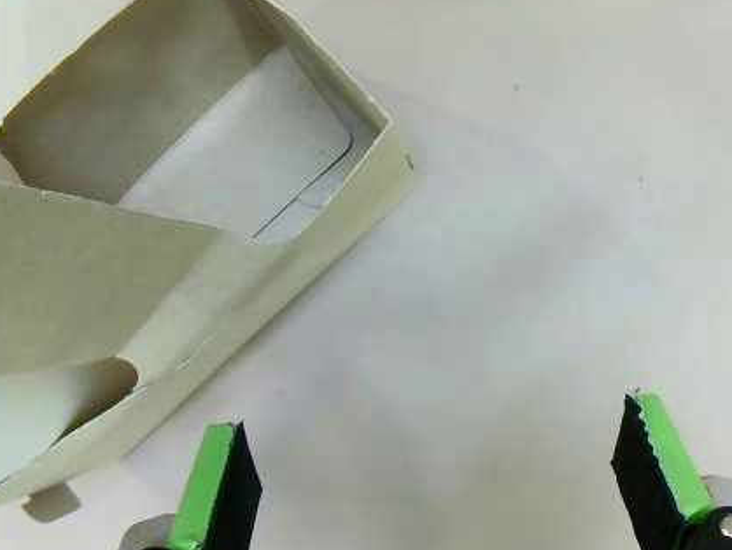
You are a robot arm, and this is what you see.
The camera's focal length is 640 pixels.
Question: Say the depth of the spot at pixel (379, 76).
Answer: 24.4 cm

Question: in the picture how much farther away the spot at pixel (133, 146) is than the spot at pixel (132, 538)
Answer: 13.8 cm

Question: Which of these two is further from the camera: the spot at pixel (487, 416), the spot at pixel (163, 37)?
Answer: The spot at pixel (487, 416)

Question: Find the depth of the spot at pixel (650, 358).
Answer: 21.9 cm

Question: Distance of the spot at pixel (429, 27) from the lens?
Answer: 24.0 cm

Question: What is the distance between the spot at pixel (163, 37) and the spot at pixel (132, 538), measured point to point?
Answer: 15.6 cm

